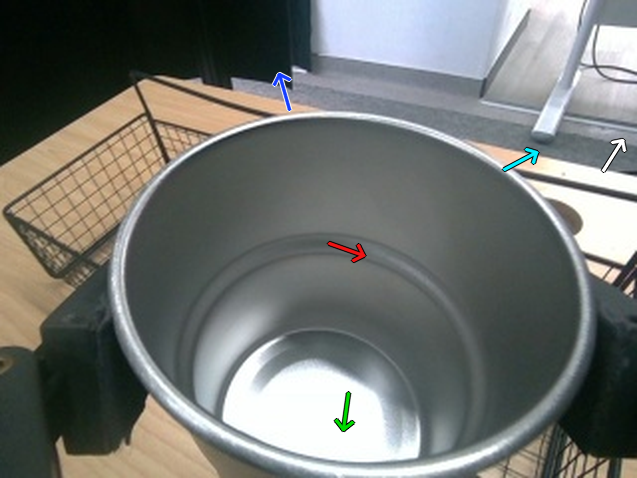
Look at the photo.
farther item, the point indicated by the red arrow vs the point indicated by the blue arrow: point indicated by the blue arrow
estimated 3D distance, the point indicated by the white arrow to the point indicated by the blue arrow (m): 1.199
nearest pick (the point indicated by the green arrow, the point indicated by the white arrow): point indicated by the green arrow
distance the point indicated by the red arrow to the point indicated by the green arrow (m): 0.045
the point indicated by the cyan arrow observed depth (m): 1.517
